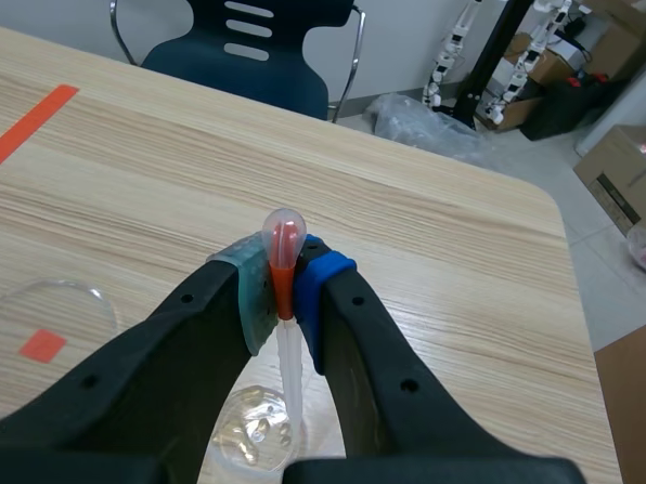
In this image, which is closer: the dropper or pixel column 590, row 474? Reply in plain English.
The dropper is nearer the lens.
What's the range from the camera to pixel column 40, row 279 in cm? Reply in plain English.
It's 30.2cm away.
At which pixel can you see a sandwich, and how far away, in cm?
I don't see the sandwich anywhere in the frame.
